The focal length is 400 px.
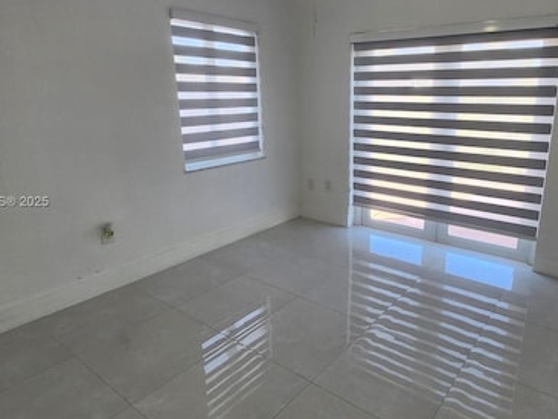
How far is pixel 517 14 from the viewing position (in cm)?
256

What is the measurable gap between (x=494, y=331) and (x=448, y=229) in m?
1.40

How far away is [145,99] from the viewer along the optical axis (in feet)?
9.89

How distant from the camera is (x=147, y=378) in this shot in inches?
84.7

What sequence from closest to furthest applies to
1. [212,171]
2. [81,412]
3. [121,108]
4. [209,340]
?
[81,412] < [209,340] < [121,108] < [212,171]

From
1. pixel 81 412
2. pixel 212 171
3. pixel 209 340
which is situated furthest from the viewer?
pixel 212 171

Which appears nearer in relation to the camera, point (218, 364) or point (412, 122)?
point (218, 364)

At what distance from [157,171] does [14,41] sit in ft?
3.71

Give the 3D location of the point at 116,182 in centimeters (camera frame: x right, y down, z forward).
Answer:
(-110, -20, 301)

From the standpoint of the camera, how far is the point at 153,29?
2941 millimetres

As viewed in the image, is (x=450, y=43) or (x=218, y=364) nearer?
(x=218, y=364)

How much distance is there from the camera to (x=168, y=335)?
2485mm

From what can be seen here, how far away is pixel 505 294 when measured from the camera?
8.57 ft

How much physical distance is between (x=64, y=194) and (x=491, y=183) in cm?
307

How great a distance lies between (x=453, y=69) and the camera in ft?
9.75

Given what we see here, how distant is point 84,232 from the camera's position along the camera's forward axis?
9.59ft

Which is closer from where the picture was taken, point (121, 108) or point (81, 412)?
point (81, 412)

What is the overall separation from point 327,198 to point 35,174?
8.16 feet

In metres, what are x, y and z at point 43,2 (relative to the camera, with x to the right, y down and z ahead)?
(-1.31, -1.19, 2.50)

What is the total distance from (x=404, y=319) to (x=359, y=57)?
7.80 feet

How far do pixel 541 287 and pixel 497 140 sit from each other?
3.78ft

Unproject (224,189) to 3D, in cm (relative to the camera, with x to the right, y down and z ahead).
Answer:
(-45, -18, 369)

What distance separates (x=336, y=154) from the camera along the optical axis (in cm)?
396
